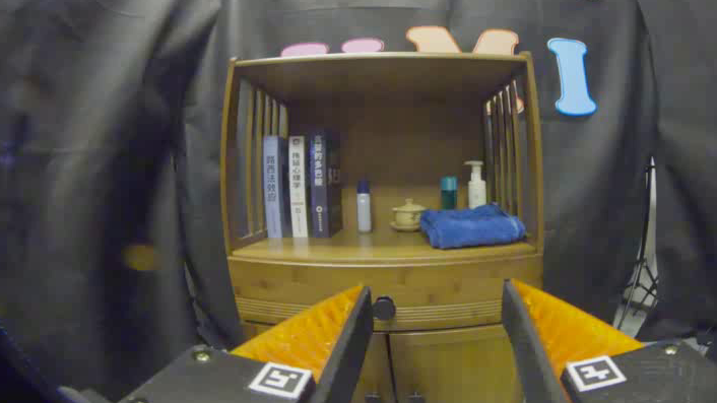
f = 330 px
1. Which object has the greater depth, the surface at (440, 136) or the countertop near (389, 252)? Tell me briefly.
That would be the surface at (440, 136).
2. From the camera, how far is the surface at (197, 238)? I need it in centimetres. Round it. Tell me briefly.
91 centimeters from the camera.
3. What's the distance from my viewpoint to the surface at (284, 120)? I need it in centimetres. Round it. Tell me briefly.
Around 87 centimeters.
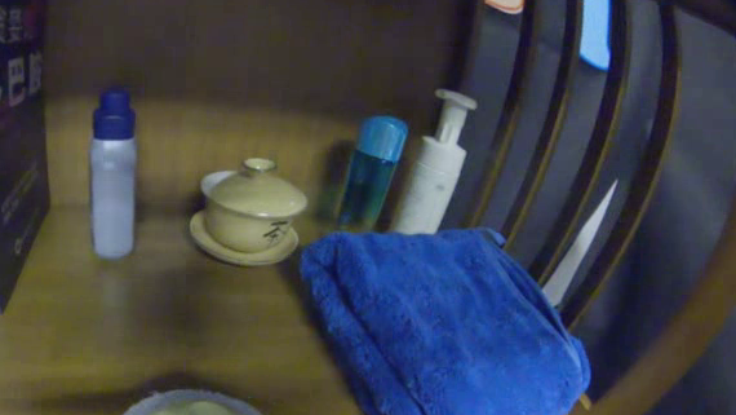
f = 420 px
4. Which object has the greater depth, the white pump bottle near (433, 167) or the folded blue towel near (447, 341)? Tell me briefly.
That would be the white pump bottle.
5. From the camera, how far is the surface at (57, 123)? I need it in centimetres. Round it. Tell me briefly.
28 centimeters from the camera.
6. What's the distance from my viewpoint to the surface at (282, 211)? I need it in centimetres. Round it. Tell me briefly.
Around 30 centimeters.
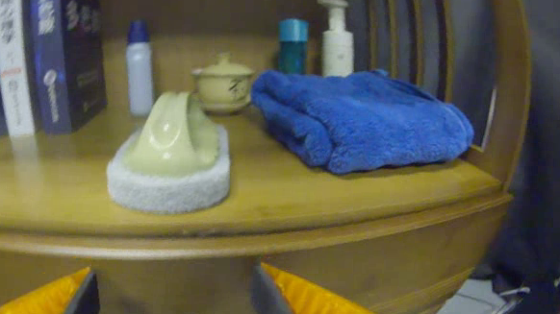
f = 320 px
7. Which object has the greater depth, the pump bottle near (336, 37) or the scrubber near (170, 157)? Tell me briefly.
That would be the pump bottle.
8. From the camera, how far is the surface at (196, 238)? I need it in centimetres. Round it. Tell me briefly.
15 centimeters from the camera.
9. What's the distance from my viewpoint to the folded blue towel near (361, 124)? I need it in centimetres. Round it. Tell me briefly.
Around 22 centimeters.
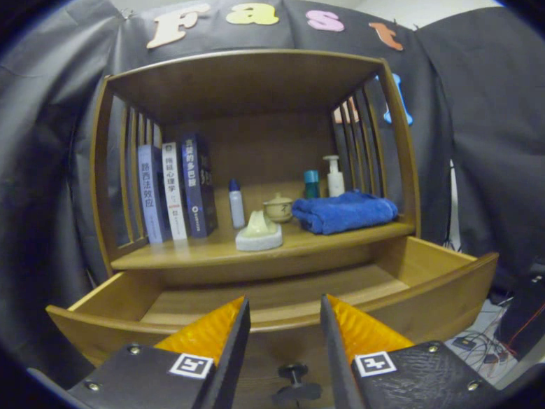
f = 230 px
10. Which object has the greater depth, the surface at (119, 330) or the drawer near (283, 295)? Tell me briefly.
That would be the drawer near (283, 295).
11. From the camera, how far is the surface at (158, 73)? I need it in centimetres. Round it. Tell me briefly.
34 centimeters from the camera.
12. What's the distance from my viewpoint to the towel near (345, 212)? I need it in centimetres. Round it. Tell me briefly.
Around 39 centimeters.
